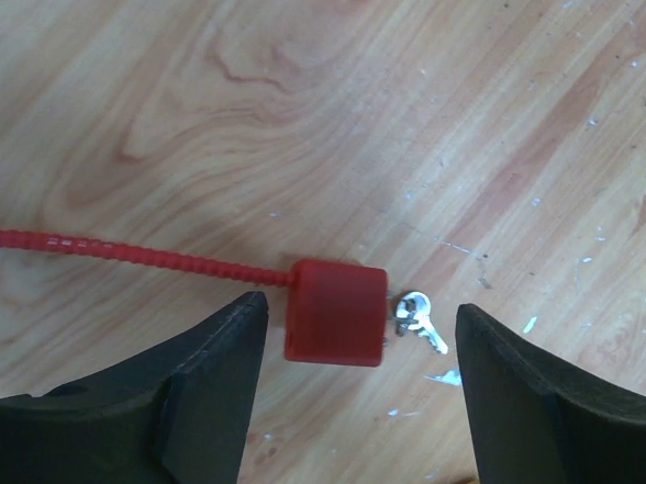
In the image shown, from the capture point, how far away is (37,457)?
5.2 cm

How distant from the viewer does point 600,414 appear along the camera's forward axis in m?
0.059

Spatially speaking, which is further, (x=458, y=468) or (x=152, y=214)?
(x=458, y=468)

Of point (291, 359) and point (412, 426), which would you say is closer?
point (291, 359)

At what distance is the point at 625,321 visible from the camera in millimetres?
213

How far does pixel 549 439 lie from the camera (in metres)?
0.070

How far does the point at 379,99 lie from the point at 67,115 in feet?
0.316

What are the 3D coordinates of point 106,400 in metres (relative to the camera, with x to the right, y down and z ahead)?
(-0.030, 0.022, 0.068)

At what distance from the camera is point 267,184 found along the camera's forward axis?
16.1 centimetres

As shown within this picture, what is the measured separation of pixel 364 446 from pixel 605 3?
200mm

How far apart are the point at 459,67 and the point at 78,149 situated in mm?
128

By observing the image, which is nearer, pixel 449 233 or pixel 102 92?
pixel 102 92

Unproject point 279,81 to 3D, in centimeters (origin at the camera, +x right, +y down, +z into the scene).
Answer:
(-1.4, -5.1, 15.4)

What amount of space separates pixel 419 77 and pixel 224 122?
0.224 ft

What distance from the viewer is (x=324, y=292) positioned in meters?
0.154

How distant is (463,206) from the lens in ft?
0.588

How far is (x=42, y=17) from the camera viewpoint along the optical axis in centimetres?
13.7

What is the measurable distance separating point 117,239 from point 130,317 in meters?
0.026

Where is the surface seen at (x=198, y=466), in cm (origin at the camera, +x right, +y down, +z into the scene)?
(-2.3, 4.3, 9.1)

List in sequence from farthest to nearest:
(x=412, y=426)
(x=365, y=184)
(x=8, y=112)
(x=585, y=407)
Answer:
(x=412, y=426)
(x=365, y=184)
(x=8, y=112)
(x=585, y=407)

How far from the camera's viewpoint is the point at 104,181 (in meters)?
0.150

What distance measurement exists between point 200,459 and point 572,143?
175mm

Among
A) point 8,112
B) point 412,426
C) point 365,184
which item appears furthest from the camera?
point 412,426
